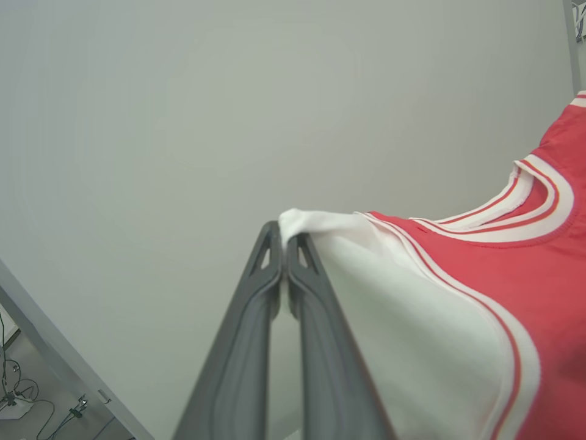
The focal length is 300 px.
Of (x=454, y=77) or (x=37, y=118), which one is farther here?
(x=454, y=77)

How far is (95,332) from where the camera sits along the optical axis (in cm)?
50.7

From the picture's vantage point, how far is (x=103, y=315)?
0.507 metres

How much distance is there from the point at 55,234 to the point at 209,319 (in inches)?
11.85

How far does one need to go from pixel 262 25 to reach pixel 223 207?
292 millimetres

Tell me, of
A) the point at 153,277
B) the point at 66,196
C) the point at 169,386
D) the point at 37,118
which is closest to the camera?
the point at 37,118

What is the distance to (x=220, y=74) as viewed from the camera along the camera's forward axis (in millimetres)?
447

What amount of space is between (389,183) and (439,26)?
0.286 m

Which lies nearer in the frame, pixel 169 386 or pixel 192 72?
pixel 192 72

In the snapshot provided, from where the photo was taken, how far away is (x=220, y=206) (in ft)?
1.677

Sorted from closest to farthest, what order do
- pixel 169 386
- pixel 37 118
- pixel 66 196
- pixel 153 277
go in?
pixel 37 118, pixel 66 196, pixel 153 277, pixel 169 386

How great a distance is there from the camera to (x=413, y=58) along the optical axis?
525 mm

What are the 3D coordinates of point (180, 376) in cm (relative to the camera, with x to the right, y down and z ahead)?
(-22.4, 31.1, 58.2)

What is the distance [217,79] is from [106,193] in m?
0.255

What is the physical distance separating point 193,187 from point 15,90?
0.890 ft

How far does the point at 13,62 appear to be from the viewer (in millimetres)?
344

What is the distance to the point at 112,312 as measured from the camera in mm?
511

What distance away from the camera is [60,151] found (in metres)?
0.401

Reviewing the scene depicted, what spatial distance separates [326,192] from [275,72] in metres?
0.224

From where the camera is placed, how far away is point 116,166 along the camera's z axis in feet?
1.470

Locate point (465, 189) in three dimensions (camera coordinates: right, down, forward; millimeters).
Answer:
(354, -63, 630)

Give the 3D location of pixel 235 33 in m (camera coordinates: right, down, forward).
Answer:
(-0.084, -0.278, 0.426)
